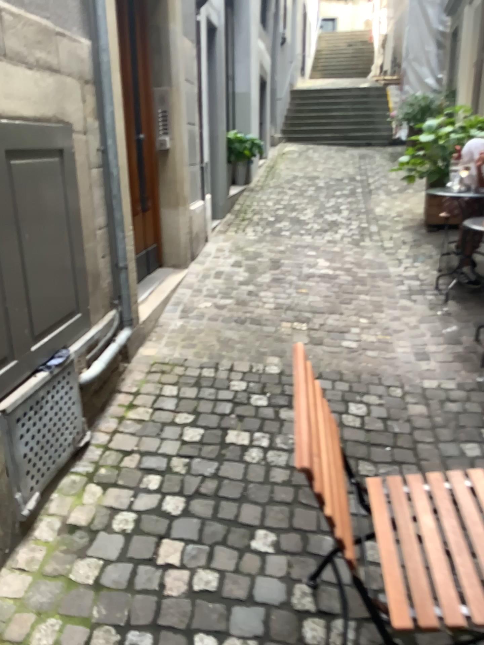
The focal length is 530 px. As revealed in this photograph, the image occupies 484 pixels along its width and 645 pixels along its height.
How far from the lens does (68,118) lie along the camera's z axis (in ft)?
6.69

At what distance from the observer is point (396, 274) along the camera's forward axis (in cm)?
424

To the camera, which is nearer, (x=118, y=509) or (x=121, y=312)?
(x=118, y=509)

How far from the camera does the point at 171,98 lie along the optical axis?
3.87 meters

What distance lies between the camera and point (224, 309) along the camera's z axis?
356 cm

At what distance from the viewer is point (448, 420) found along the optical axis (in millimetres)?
2430

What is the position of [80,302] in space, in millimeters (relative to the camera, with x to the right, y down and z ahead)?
(-673, -55, 2215)

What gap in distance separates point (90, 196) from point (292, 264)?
2415 millimetres

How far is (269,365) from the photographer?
287cm

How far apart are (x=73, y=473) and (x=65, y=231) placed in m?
0.94

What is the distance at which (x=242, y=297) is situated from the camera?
3771 millimetres

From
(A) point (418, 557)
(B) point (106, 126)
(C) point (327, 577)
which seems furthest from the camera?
(B) point (106, 126)

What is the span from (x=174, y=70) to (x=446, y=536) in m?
3.58

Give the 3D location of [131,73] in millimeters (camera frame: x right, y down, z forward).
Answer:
(-709, -1565, 3404)

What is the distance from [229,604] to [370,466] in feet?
2.74

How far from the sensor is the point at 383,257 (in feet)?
15.3

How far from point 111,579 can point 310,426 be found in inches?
37.9

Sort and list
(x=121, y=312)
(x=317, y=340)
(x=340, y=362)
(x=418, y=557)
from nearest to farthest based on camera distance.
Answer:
(x=418, y=557)
(x=121, y=312)
(x=340, y=362)
(x=317, y=340)

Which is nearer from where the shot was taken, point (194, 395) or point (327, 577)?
point (327, 577)

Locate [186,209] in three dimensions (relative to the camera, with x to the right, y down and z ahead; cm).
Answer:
(-43, -84, 418)

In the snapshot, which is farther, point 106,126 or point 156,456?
point 106,126

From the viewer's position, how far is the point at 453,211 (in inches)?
166

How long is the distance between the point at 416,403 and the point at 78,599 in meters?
1.72
